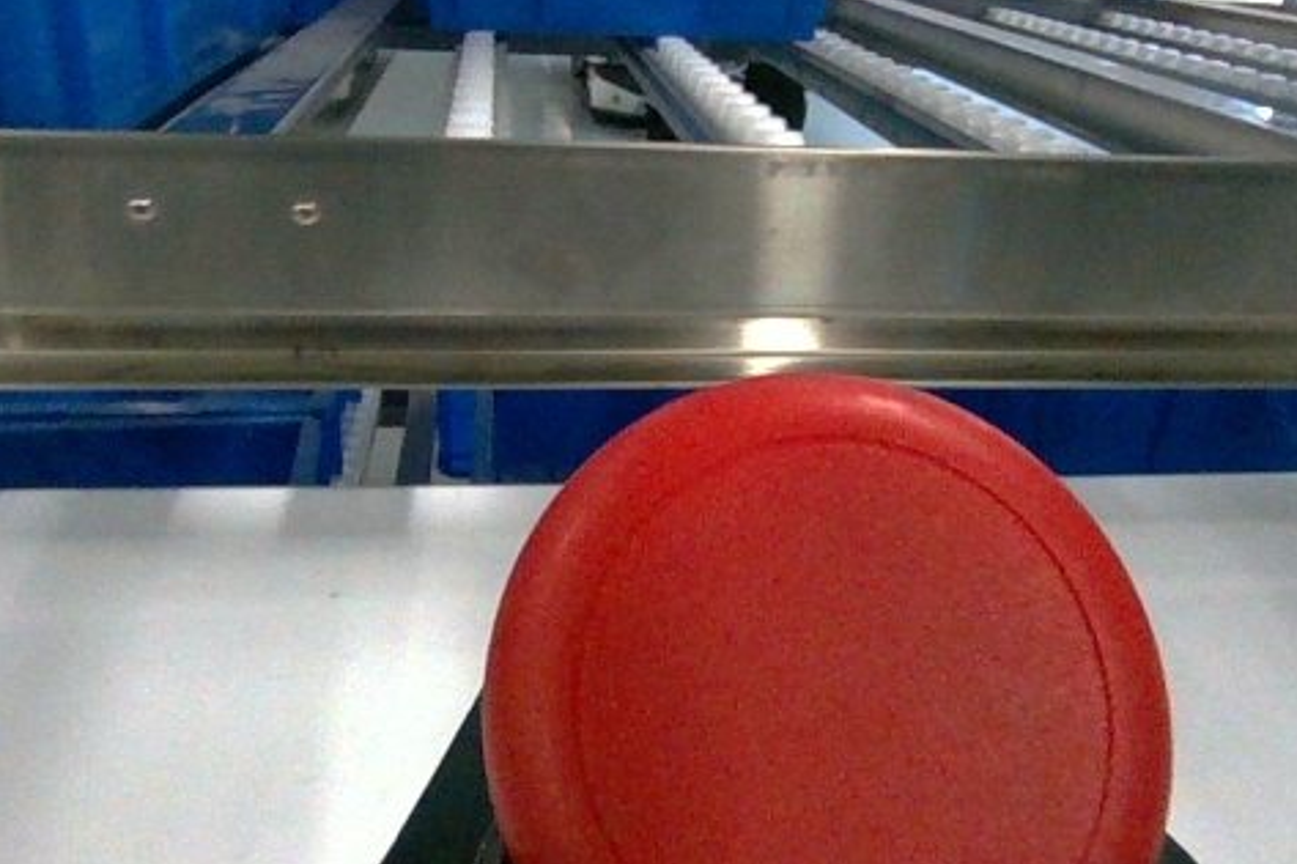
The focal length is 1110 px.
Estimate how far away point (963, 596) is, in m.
0.064
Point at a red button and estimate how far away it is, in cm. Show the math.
Location: (829, 703)
Edges: (483, 696), (1166, 696)
Span in pixels = 1166 - 483 = 683 px
True span: about 3.9 cm
Distance from the camera = focal length * true span / span in pixels = 1110 * 3.9 / 683 = 6.3 cm
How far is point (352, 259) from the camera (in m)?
0.405
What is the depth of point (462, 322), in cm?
42.4
